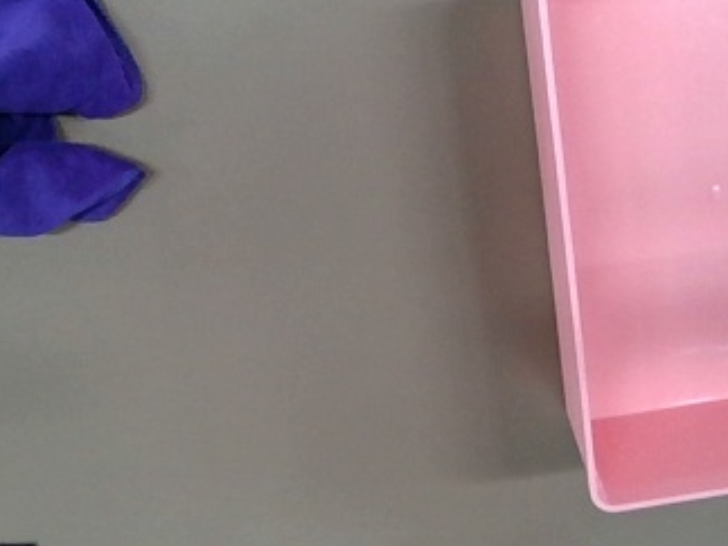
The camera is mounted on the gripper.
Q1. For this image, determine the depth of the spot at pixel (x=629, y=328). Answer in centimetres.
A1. ~59.5 centimetres

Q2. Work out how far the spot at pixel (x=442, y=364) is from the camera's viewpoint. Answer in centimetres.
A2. ~60.3 centimetres

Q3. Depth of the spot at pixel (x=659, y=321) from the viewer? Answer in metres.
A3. ~0.593 metres

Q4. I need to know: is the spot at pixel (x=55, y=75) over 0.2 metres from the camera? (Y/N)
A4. Y

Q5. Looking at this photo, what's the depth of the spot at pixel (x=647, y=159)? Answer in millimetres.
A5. ~561 millimetres

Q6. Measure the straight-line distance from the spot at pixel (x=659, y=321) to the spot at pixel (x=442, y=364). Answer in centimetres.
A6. ~15.0 centimetres

